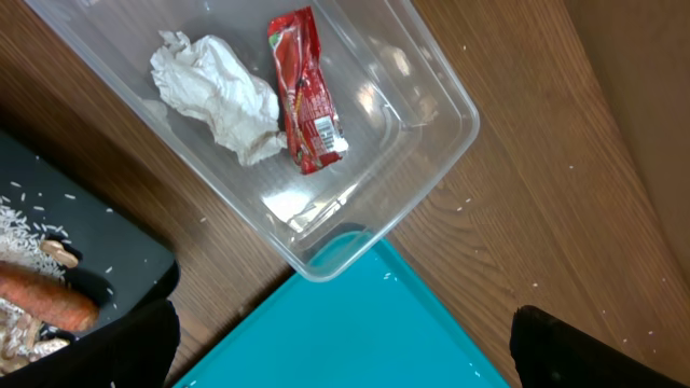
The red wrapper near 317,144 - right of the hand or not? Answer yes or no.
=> No.
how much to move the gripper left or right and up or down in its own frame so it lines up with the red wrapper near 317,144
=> Left by 2.5 centimetres, down by 2.7 centimetres.
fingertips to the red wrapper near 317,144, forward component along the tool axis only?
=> 23.3 centimetres.
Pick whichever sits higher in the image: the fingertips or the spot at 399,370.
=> The fingertips.
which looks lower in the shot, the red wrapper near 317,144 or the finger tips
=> The finger tips.
